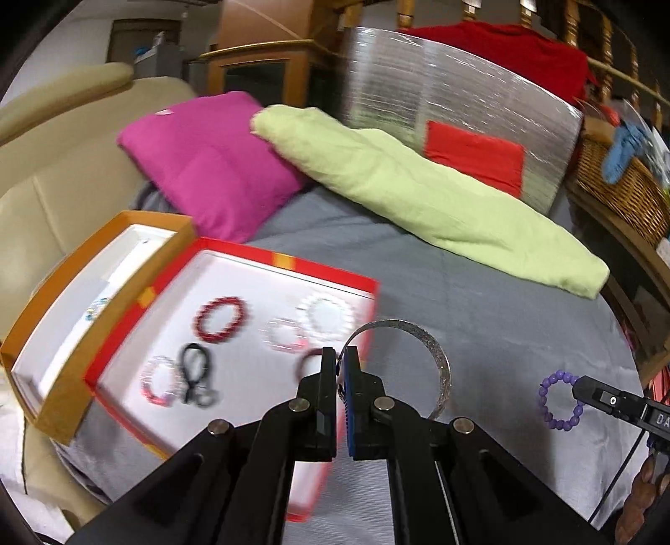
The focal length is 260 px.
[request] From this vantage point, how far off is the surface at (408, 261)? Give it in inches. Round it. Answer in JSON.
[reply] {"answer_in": 16}
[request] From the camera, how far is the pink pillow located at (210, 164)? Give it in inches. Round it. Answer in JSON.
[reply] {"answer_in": 14}
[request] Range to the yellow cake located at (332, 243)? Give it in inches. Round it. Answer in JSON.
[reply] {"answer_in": null}
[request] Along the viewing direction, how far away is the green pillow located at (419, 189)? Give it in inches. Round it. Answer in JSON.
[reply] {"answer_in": 16}
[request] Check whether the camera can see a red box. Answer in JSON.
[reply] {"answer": true}
